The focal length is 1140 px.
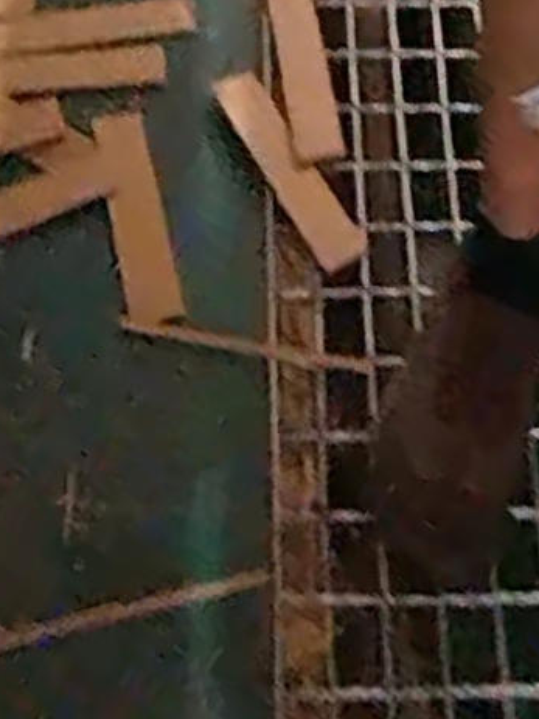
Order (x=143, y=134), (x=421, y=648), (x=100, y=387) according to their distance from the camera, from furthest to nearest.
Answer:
(x=143, y=134) > (x=100, y=387) > (x=421, y=648)

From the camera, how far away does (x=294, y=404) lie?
79.6cm

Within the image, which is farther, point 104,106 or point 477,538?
point 104,106

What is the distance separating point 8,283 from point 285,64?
0.291m

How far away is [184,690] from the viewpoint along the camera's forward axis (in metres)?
0.719

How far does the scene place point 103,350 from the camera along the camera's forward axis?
817 mm

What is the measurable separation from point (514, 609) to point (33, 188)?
0.467 m

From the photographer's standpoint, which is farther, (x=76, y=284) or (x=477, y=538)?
(x=76, y=284)

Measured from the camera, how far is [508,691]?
2.347ft

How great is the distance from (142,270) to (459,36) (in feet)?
1.100

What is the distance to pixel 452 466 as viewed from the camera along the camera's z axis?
0.773 metres

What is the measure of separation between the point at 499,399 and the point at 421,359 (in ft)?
0.197

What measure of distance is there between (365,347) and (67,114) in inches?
12.20

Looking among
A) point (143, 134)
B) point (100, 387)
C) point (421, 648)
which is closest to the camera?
point (421, 648)

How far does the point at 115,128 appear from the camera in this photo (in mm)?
896

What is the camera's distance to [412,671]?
723 millimetres

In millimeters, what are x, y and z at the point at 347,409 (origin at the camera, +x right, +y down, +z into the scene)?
(54, 34, 792)

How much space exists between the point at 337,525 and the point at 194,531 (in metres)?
0.095

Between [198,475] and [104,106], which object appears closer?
[198,475]

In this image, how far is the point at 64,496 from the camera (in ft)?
2.529

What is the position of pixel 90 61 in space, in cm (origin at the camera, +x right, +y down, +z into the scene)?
(-14.7, -24.5, 92.5)

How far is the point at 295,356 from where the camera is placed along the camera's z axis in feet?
2.662

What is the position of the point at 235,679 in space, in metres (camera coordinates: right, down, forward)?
(-0.022, 0.200, 0.722)
